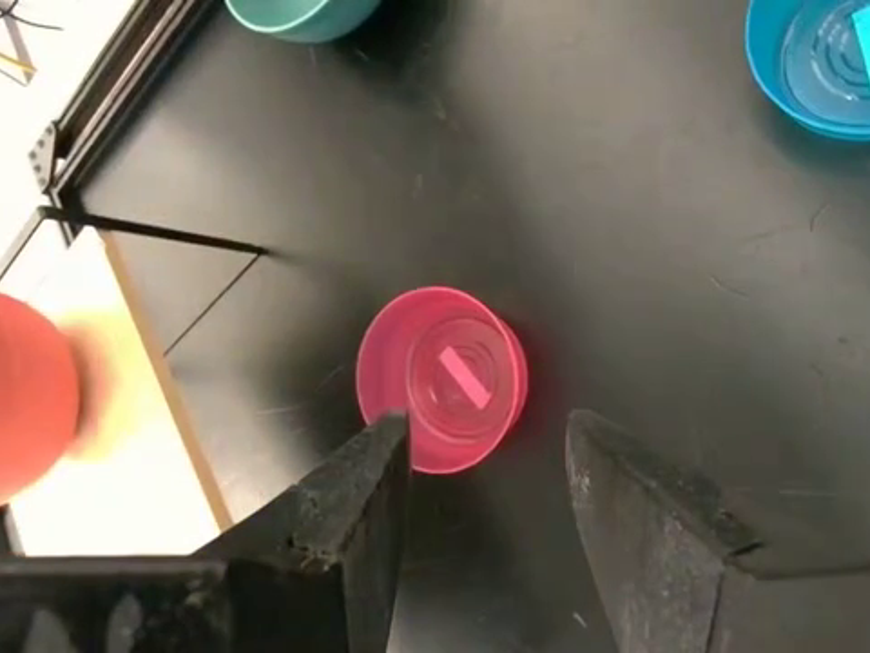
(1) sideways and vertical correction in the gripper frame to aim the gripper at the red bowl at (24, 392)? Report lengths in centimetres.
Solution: left: 24.7, then down: 9.1
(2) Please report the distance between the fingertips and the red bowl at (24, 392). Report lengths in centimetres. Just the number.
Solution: 33.3
